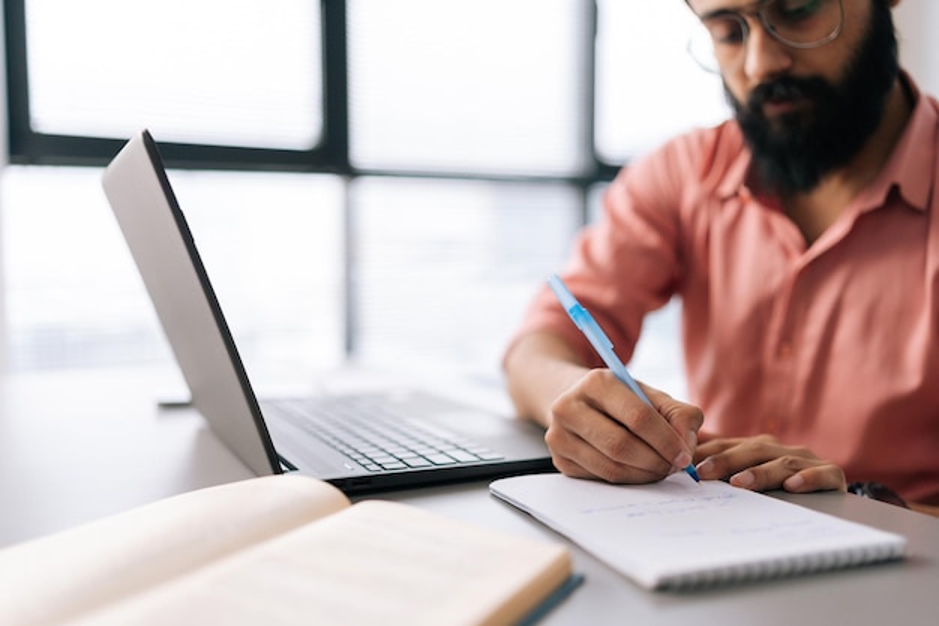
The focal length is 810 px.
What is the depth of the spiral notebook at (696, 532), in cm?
50.6
